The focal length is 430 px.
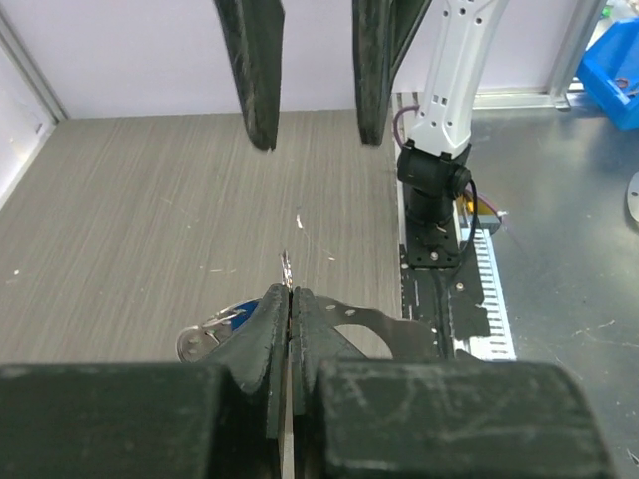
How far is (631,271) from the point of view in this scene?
1.903 feet

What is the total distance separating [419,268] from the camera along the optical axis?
605mm

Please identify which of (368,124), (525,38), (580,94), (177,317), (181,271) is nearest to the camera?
(368,124)

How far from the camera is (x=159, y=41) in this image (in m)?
0.778

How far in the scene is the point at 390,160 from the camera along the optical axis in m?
0.744

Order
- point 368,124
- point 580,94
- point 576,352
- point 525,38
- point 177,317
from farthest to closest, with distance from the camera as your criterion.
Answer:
point 580,94 > point 525,38 > point 177,317 > point 576,352 > point 368,124

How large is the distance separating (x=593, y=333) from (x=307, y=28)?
2.065 feet

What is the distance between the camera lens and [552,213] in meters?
0.650

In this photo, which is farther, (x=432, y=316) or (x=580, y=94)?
(x=580, y=94)

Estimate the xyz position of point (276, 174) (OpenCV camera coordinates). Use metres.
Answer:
(-0.076, -0.113, 0.745)

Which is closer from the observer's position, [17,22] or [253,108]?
[253,108]

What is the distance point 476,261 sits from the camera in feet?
1.989

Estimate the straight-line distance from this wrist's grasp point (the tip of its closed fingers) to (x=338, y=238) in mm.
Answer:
503

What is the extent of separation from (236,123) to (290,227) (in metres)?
0.297

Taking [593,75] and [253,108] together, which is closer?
[253,108]

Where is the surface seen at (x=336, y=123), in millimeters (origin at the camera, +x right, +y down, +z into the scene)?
(32, -220, 819)

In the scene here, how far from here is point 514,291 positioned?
57.4 centimetres

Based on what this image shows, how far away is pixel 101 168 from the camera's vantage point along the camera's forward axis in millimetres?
792

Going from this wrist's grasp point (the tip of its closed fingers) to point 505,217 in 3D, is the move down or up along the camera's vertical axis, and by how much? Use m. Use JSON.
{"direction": "up", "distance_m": 0.052}

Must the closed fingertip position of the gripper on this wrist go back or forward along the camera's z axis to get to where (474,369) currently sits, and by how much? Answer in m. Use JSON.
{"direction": "back", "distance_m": 0.114}

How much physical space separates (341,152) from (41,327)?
0.549 meters

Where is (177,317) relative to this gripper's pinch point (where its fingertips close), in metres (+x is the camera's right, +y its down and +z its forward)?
(-0.186, 0.090, 0.437)

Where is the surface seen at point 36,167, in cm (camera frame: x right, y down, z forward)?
(-55.6, -14.2, 81.0)

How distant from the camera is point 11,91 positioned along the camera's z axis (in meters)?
0.804

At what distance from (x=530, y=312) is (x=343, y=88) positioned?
51.3cm

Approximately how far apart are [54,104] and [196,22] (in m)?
0.386

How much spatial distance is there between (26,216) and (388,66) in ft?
2.662
